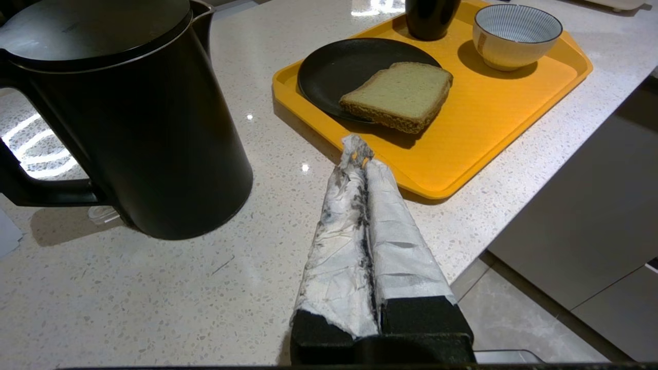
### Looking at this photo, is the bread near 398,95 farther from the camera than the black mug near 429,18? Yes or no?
no

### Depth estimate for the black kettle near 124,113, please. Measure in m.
0.218 m.

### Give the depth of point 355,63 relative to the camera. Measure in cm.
The depth is 49.7 cm.

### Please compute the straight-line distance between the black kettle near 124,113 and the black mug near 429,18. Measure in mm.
It's about 472 mm.

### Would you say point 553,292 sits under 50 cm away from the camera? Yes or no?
no

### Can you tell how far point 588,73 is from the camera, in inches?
I'd estimate 18.4 in.

